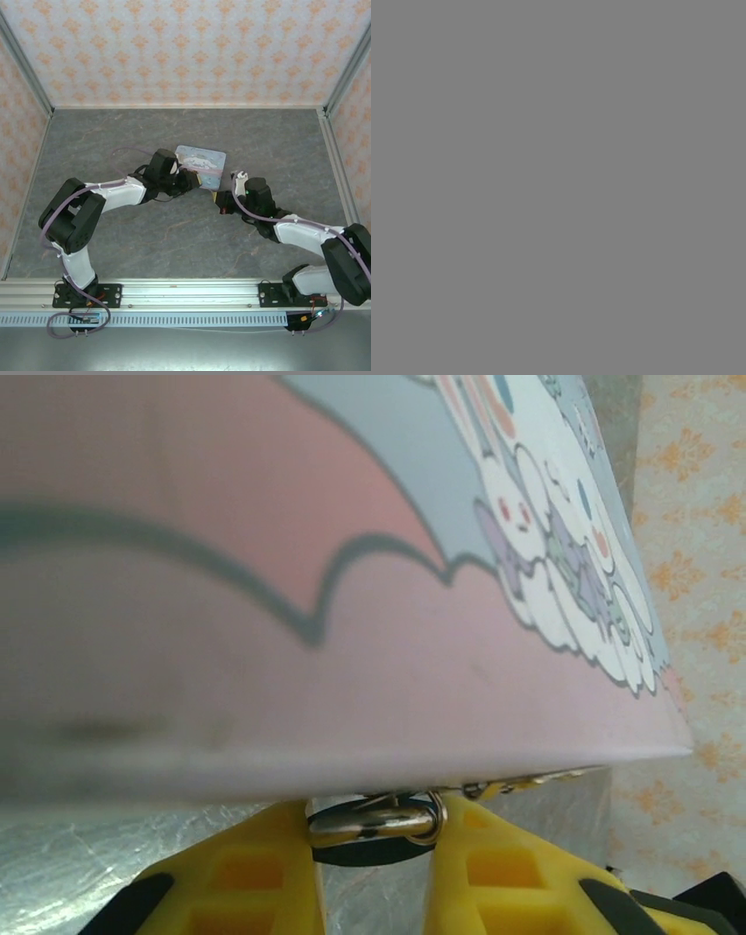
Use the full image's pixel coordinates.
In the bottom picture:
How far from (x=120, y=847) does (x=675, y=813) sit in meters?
0.642

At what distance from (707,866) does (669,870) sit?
42mm

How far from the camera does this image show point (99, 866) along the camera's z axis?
0.119m

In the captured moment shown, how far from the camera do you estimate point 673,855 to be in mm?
564

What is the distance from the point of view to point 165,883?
62mm

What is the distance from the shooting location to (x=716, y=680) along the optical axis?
20.81 inches

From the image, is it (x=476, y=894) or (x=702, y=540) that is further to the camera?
(x=702, y=540)

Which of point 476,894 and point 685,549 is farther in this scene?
point 685,549

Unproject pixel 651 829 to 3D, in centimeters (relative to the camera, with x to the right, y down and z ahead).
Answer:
(36.3, 22.1, 57.8)

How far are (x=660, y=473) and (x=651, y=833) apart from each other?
0.448 m

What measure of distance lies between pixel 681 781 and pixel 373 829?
0.629m

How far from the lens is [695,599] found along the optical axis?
0.537 meters

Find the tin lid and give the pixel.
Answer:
(351, 609)

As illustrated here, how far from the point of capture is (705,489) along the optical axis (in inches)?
20.73

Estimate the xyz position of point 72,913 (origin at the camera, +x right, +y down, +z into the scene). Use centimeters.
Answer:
(-7.5, 6.5, 11.5)

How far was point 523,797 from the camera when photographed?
329 mm

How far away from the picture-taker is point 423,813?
76mm

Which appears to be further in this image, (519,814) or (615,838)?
(615,838)
